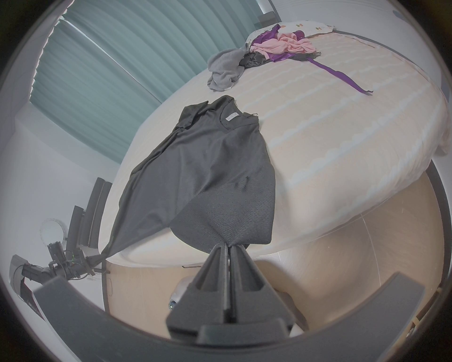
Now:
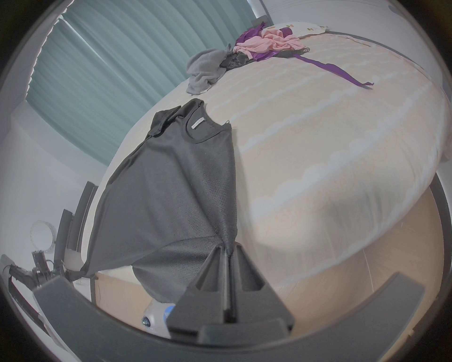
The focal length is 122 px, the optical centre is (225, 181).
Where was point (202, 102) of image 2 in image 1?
[232, 98]
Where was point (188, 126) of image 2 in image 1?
[222, 119]
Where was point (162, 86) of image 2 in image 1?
[171, 82]
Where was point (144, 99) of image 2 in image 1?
[154, 95]
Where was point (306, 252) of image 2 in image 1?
[332, 200]
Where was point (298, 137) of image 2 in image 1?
[320, 132]
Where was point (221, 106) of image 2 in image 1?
[252, 104]
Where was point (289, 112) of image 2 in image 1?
[311, 113]
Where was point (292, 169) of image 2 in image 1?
[317, 151]
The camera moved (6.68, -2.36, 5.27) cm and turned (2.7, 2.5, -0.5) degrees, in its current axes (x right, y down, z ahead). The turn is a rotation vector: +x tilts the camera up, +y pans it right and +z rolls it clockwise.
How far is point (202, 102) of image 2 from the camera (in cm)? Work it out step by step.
Same point in image 1: (232, 98)
Lens distortion: too large to triangulate
Depth ≈ 27.0 cm
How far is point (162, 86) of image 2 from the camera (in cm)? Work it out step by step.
Same point in image 1: (171, 82)
Lens distortion: too large to triangulate
Depth ≈ 117.2 cm
